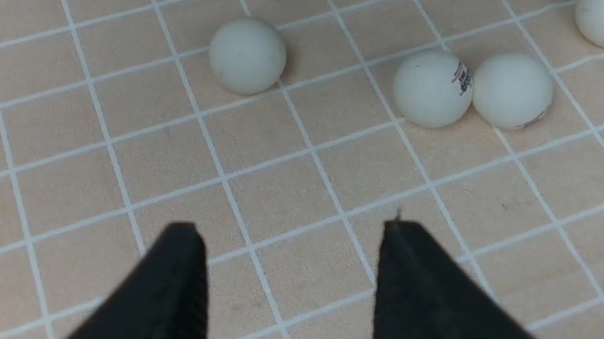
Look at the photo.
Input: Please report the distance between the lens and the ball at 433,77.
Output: It's roughly 15.9 inches from the lens.
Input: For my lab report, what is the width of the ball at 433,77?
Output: Around 1.5 inches across.
